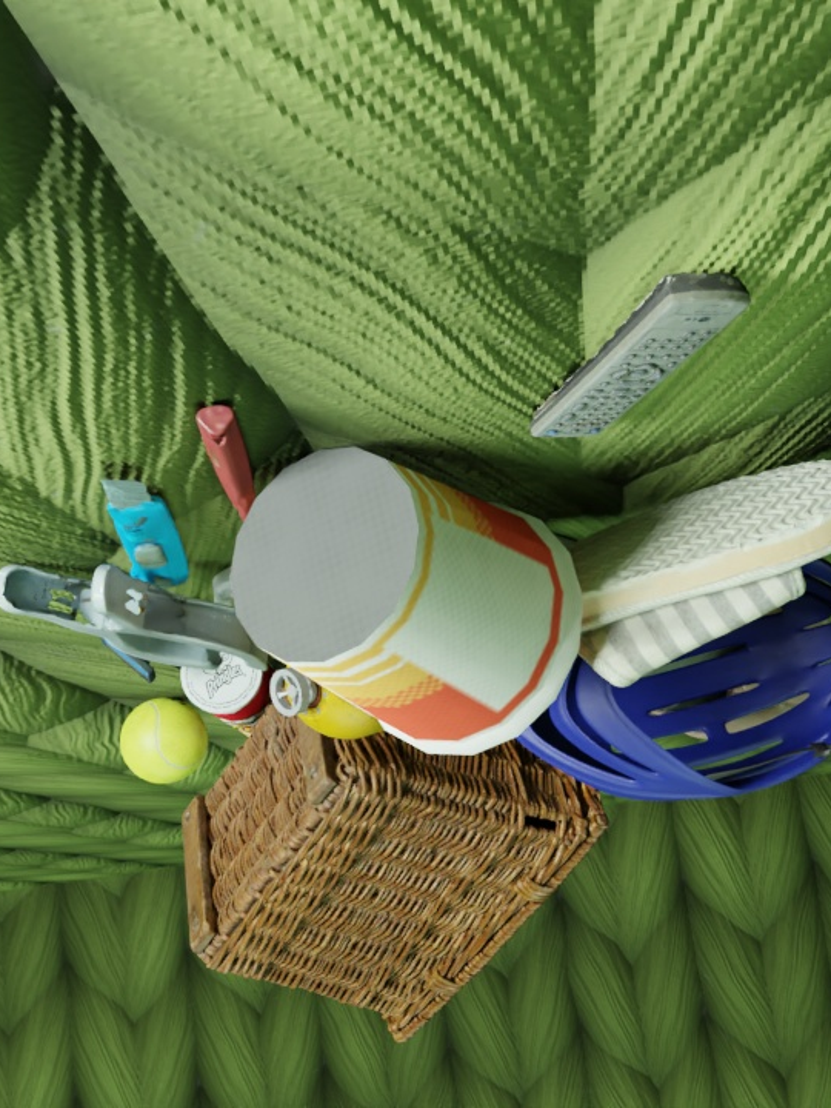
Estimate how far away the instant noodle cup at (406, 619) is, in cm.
62.9
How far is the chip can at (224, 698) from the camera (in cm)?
99.5
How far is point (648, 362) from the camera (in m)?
0.528
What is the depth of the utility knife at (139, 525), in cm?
66.4
